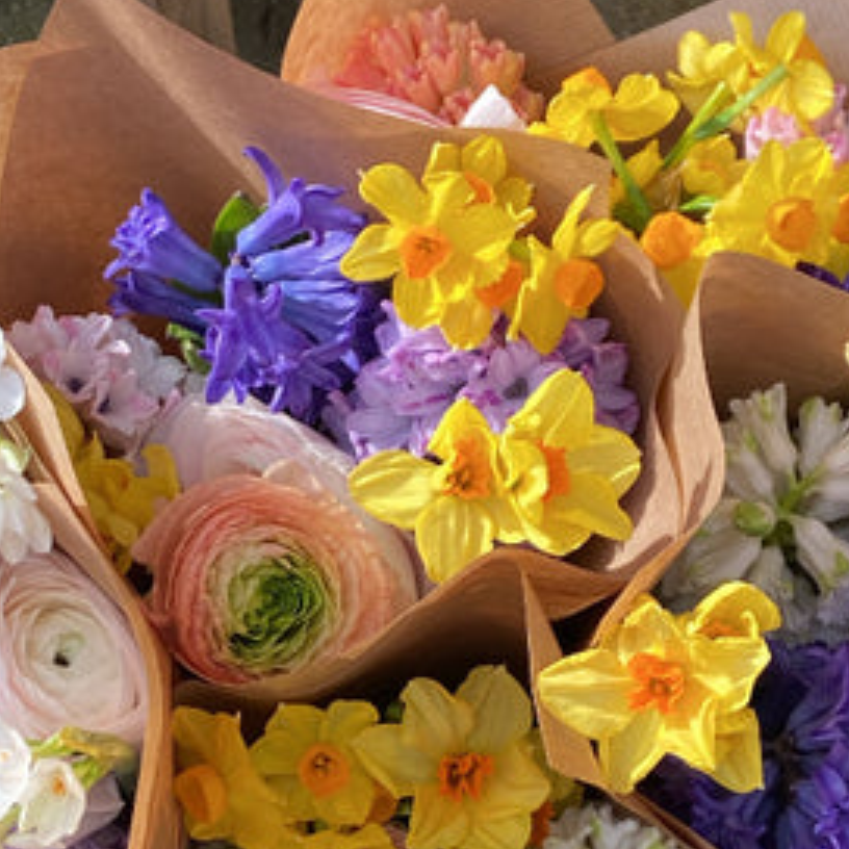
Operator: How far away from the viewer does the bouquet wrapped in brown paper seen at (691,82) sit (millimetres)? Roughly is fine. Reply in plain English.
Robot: It's roughly 735 mm from the lens.
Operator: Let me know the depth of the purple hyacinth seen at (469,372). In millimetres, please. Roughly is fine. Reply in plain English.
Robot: That's 681 mm.
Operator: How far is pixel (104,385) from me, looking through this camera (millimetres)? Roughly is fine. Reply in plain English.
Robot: Around 713 mm.
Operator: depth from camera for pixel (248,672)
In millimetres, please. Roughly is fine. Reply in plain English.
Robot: About 675 mm from the camera.
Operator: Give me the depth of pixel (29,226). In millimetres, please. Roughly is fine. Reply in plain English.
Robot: The camera is 755 mm from pixel (29,226).
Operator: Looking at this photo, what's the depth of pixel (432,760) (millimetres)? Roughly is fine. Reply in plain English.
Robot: Approximately 682 mm.
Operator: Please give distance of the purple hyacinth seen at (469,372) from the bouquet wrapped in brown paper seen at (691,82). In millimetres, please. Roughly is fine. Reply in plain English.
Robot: Looks like 110 mm.
